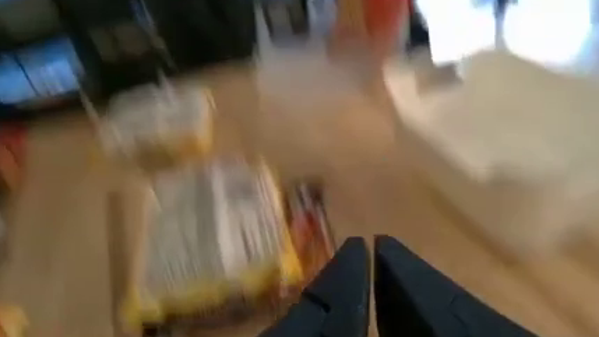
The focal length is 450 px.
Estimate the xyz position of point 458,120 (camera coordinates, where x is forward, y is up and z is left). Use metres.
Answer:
(0.456, 0.049, -0.164)

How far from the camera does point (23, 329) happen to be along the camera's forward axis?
0.35 m

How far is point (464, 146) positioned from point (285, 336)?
0.40 m

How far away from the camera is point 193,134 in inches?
20.40

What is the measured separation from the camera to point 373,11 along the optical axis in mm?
568

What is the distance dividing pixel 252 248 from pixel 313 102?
1.024ft

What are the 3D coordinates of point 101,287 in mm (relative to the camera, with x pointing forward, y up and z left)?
(375, -96, 159)

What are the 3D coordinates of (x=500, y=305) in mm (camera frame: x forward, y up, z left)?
(287, -90, -132)

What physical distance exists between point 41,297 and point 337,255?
0.37 m

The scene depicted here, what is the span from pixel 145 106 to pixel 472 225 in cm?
39.8

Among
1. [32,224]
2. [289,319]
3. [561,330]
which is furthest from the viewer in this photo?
[32,224]

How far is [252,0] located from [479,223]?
0.810 ft

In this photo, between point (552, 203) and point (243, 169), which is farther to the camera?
point (243, 169)

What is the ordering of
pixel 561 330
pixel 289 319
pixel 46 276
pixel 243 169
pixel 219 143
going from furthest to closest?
pixel 219 143 → pixel 46 276 → pixel 243 169 → pixel 561 330 → pixel 289 319

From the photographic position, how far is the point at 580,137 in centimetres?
36.3

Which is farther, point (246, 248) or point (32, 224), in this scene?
point (32, 224)

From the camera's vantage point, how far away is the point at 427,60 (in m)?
0.42

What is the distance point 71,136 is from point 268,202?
417 millimetres

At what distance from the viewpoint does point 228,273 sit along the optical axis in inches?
11.22

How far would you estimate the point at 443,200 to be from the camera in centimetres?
37.9

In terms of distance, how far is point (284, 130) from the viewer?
0.53 m

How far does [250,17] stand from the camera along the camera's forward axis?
35.4 centimetres

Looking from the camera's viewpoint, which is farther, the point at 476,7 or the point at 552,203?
the point at 476,7
